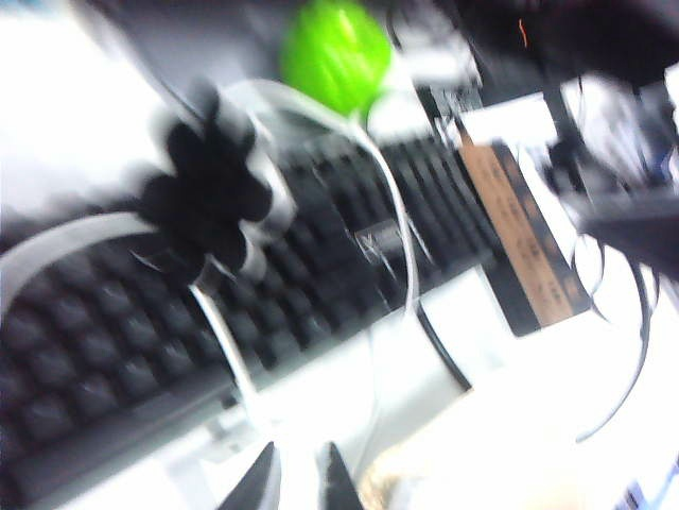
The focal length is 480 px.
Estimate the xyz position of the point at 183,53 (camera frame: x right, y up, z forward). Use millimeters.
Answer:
(-117, 143, 343)

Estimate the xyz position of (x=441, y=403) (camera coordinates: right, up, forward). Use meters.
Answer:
(0.068, -0.106, 0.350)

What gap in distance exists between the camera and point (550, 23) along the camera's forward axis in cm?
56.9

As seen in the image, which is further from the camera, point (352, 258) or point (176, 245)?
point (352, 258)

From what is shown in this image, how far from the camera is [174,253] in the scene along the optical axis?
0.251 metres

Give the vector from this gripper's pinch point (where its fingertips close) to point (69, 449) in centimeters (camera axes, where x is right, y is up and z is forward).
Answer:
(-10.6, -4.2, 10.5)

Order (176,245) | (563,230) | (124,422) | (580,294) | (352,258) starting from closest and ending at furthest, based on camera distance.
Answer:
(124,422) → (176,245) → (352,258) → (580,294) → (563,230)

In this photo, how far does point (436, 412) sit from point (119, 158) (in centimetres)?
27.0

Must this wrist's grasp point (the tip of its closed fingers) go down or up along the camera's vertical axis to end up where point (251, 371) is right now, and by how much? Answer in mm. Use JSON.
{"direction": "down", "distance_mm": 22}

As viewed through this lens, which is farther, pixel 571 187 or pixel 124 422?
pixel 571 187

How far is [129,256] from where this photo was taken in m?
0.239

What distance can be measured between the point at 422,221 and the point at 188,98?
0.189 meters

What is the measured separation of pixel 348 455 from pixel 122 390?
0.143 meters

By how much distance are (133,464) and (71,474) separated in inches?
1.16

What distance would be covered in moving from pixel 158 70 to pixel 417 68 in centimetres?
28.2

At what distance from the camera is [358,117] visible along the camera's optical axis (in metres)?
0.417

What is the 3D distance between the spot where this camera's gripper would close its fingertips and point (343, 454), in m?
0.215

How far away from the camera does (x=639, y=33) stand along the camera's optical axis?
1.963 ft

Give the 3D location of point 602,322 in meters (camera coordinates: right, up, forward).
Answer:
(0.257, -0.067, 0.492)

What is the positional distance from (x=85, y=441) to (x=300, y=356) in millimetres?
111

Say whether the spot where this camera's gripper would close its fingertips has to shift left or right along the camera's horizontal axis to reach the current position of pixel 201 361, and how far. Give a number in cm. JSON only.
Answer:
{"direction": "left", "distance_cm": 6.4}

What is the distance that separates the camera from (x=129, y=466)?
0.724ft

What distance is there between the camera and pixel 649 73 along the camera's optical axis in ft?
2.167

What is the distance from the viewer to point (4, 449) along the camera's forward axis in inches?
7.37

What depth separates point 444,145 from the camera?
16.28 inches

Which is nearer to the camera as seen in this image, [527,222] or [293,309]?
[293,309]

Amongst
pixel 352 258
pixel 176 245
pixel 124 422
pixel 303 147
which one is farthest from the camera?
pixel 303 147
